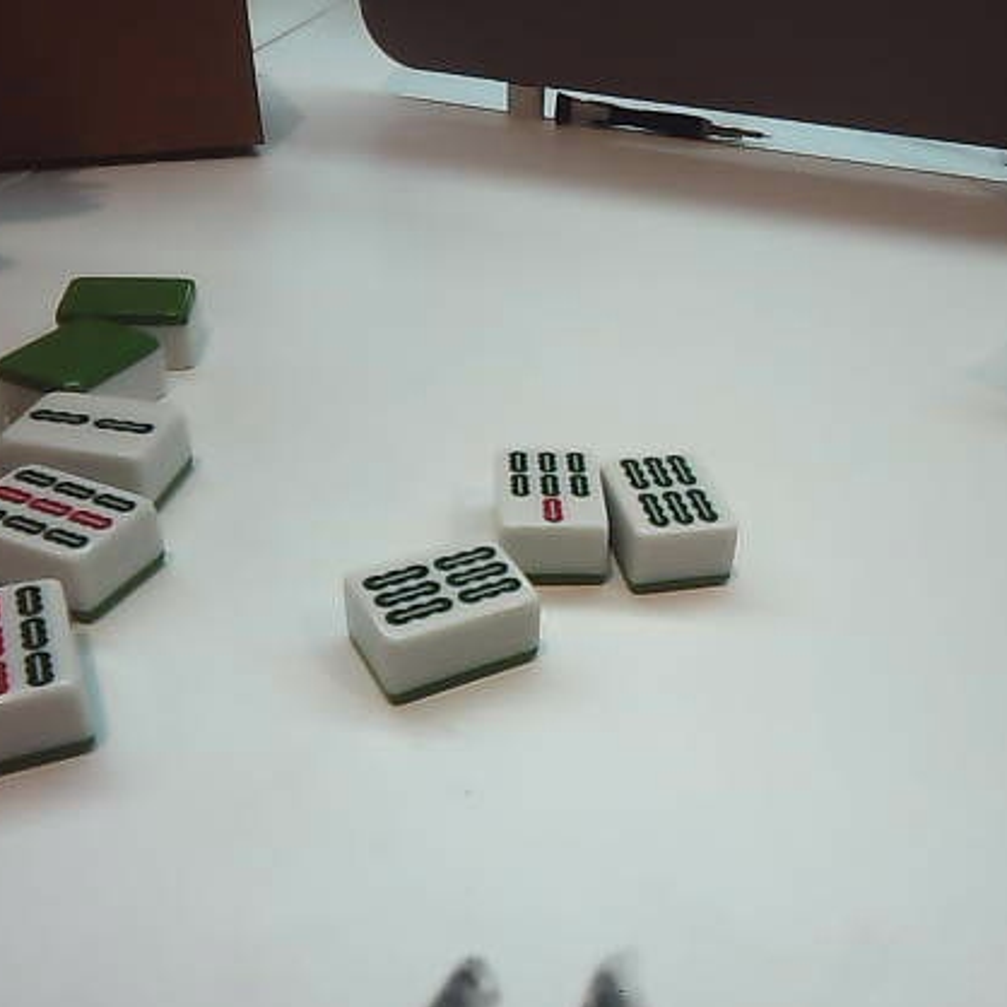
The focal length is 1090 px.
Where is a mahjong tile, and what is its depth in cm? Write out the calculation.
Position in the image: (439, 620)
Opposite edges: (355, 643), (534, 593)
Span in the image = √((534 − 355)² + (643 − 593)²) = 186 px
True span ≈ 4.9 cm
Depth = focal length × true span / span in the image = 1090 × 4.9 / 186 = 28.7 cm
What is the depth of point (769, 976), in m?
0.236
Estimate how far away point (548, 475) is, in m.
0.348
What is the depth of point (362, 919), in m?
0.239
